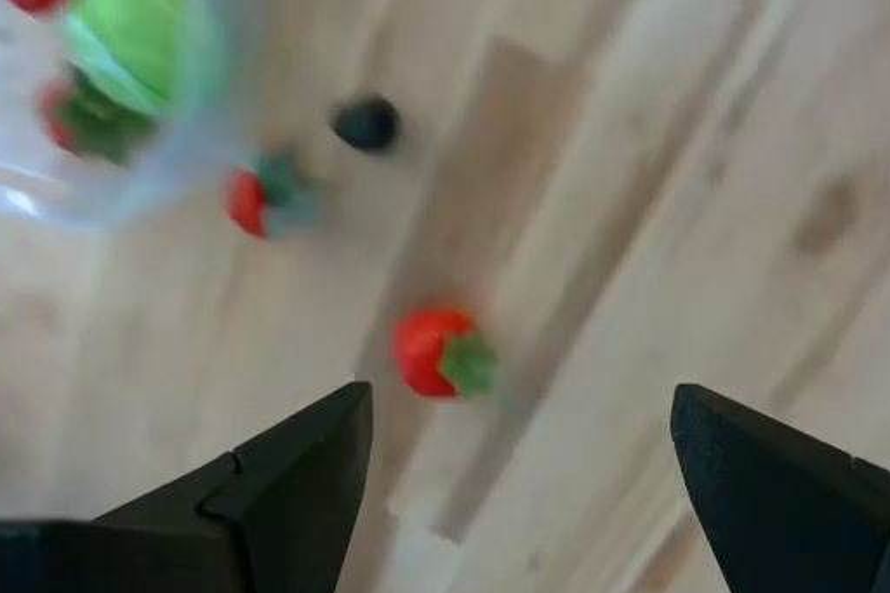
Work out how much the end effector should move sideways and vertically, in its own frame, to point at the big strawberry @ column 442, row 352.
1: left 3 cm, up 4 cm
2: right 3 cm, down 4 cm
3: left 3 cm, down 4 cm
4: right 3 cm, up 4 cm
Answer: 3
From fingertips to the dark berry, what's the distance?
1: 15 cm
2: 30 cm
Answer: 1
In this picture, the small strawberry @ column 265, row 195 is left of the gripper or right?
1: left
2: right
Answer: 1
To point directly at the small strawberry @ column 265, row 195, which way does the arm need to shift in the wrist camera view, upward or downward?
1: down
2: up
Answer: 2
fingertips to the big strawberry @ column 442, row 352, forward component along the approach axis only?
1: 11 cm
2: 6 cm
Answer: 1
